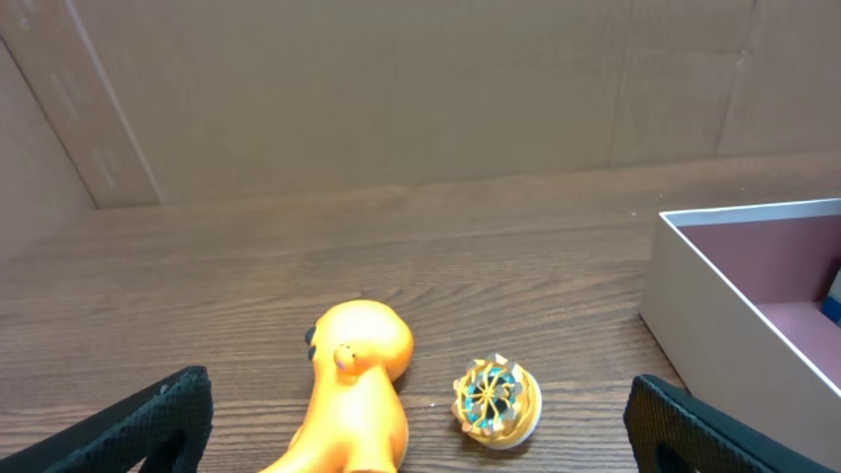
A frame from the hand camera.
[request] Going by the photo, to move the orange dinosaur toy at 351,435 to where the small round gold toy at 497,405 is, would you go right or left?
[reply] right
[request] Is the small round gold toy at 497,405 too wide for the robot's fingers, which open to 100 millimeters? Answer yes or no.
[reply] no
